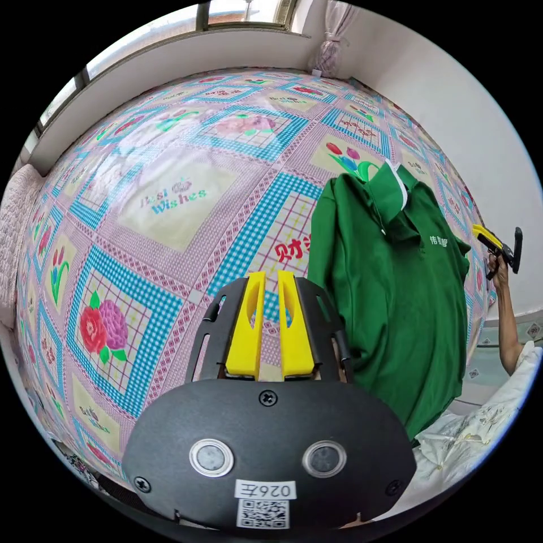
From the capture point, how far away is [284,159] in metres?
0.25

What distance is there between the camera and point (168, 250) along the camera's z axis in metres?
0.19

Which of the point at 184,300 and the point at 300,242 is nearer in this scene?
the point at 184,300

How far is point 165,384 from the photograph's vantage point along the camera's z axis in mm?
156

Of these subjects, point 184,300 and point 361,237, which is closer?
point 184,300

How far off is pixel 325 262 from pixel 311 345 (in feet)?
0.44

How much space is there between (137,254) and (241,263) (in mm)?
166

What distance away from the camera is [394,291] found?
21.7 centimetres

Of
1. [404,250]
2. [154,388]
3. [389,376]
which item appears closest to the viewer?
[154,388]

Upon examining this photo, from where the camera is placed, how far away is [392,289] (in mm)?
215

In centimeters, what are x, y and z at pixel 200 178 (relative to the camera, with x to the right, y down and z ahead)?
(-12.5, -16.5, 22.2)

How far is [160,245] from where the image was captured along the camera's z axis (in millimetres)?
194

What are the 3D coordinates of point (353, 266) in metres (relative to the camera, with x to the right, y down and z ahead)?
(0.102, -0.013, 0.189)

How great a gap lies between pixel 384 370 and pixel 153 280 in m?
0.37

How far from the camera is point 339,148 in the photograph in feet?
0.93

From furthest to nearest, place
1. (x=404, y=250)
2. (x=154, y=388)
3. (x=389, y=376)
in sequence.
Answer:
(x=404, y=250) > (x=389, y=376) > (x=154, y=388)

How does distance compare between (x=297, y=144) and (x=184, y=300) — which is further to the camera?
(x=297, y=144)

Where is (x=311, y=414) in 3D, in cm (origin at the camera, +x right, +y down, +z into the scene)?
(1.3, 4.7, 4.1)

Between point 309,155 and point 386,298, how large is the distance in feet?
0.99

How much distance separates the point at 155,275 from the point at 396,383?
0.42 m

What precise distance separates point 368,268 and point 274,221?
15.9cm

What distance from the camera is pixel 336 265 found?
19.4cm

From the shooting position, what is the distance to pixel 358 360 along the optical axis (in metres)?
0.16
